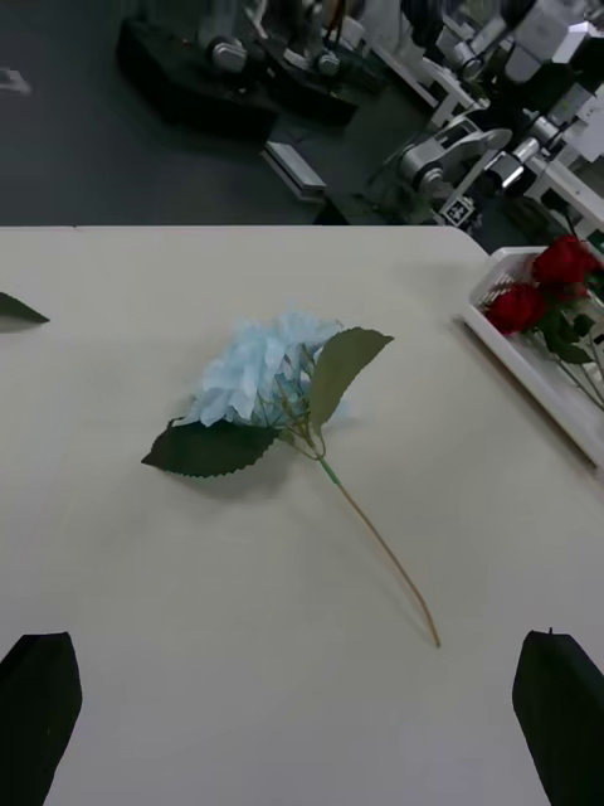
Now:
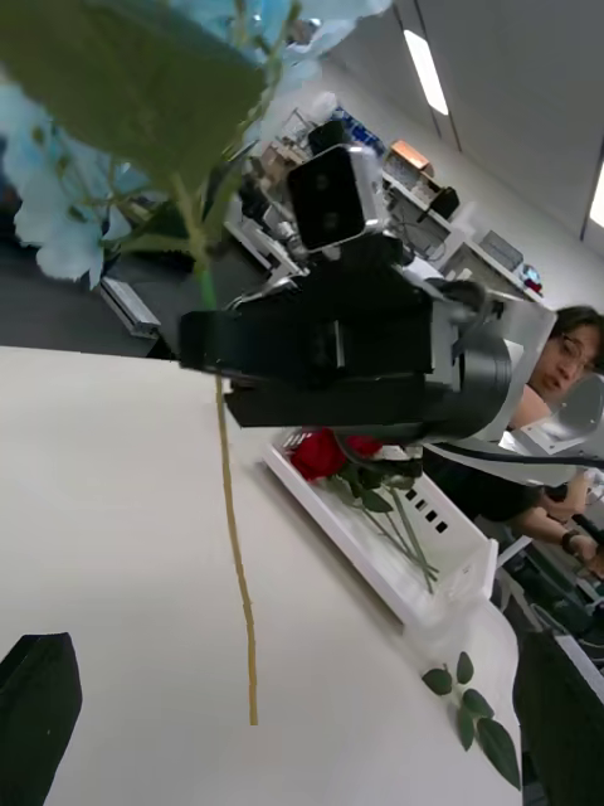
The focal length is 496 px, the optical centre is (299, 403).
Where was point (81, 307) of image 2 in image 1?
[251, 177]
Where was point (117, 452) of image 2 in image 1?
[342, 312]
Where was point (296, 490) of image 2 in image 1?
[493, 343]
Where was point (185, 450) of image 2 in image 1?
[392, 308]
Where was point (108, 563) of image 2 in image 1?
[353, 398]
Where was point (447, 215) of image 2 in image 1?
out of view
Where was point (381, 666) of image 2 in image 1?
[575, 497]
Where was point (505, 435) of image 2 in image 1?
out of view
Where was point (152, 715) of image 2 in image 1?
[401, 504]
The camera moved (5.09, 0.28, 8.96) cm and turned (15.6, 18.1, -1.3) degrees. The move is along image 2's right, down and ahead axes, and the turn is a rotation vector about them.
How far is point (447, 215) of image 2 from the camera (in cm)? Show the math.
In image 1: out of view, so can't triangulate
Estimated depth ≈ 514.8 cm
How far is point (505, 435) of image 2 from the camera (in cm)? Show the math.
In image 1: out of view, so can't triangulate
Estimated depth ≈ 34.9 cm
